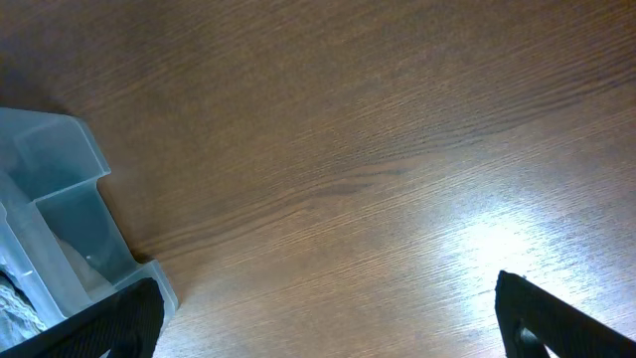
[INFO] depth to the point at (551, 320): 7.2 centimetres.
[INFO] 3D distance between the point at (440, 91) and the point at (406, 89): 3.1 centimetres.
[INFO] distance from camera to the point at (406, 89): 29.9 centimetres.
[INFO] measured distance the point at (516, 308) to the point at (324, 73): 25.8 centimetres.
